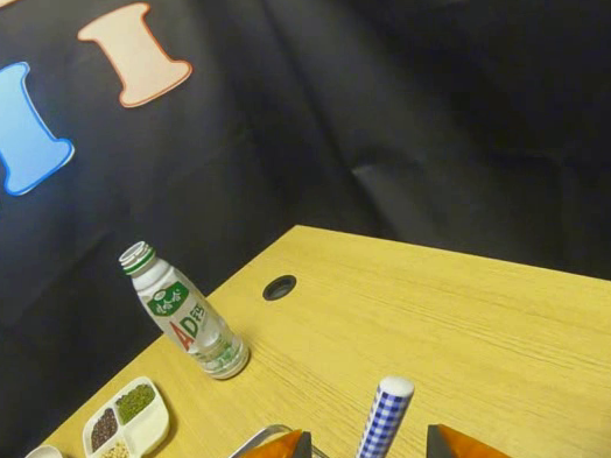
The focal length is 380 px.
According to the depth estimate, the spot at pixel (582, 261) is 65.6 centimeters from the camera.
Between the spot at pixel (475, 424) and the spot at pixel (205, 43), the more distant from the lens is the spot at pixel (205, 43).
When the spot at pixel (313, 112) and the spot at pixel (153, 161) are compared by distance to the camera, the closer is the spot at pixel (153, 161).
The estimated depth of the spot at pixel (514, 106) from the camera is 61.8 centimeters.
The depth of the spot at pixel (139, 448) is 33.5 centimeters.
